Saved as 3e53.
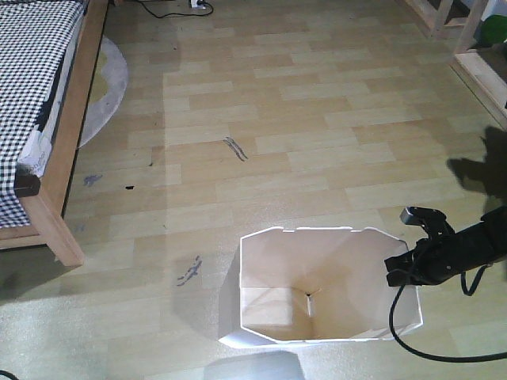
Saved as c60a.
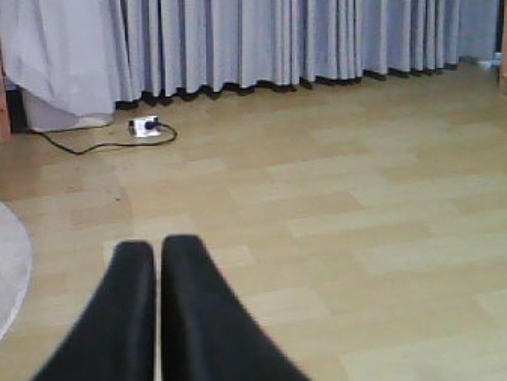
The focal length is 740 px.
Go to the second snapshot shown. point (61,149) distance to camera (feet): 9
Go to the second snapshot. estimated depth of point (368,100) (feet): 10
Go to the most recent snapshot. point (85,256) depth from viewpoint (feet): 7
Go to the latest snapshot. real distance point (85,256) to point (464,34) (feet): 6
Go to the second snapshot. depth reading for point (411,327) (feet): 6
